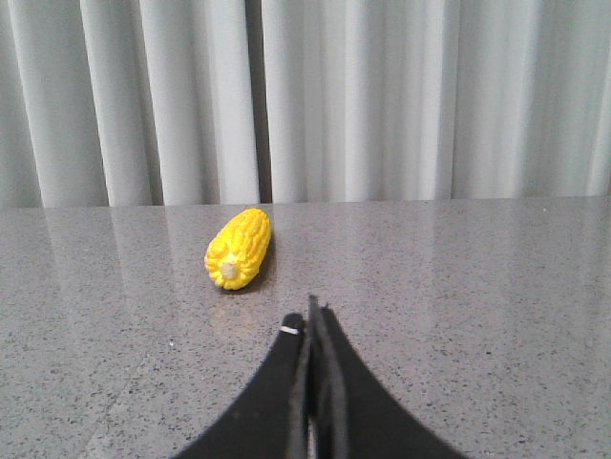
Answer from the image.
The corn at (241, 251), left or right of the fingertips, and how much? Use inches. Answer: left by 2.3
remaining TCP advance to the corn at (241, 251)? Use inches. Digits only. Answer: 11.0
